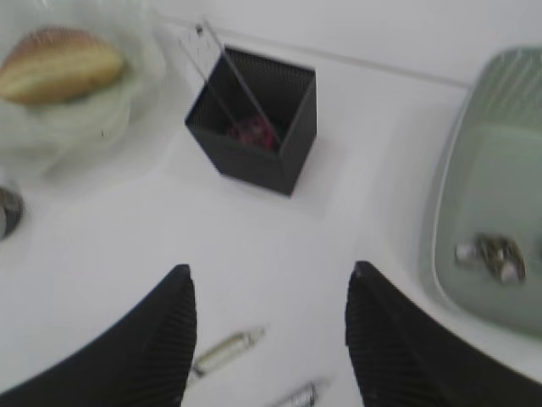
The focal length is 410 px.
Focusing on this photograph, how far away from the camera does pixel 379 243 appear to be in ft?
1.147

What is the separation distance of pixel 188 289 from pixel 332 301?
0.830 feet

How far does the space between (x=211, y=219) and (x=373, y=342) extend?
0.292 meters

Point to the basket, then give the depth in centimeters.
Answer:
(500, 213), 33.8 centimeters

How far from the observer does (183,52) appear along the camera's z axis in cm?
44.0

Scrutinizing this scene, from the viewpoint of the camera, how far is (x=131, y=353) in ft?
0.246

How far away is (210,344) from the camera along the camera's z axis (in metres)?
0.341

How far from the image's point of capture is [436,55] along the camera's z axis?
40.0cm

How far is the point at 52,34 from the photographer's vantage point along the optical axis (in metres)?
0.387

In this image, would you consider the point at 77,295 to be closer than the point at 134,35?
Yes

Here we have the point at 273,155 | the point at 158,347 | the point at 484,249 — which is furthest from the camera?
the point at 484,249

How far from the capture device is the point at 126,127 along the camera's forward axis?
41.7 centimetres

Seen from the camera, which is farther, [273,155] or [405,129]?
[405,129]

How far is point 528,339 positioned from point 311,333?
0.151m

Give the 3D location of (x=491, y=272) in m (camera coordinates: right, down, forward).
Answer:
(0.171, 0.066, 0.327)

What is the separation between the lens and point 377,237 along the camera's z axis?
35.1 centimetres

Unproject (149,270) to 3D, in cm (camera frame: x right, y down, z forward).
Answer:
(-10.9, 7.2, 36.8)

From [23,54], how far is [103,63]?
6.7cm

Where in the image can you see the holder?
(255, 119)
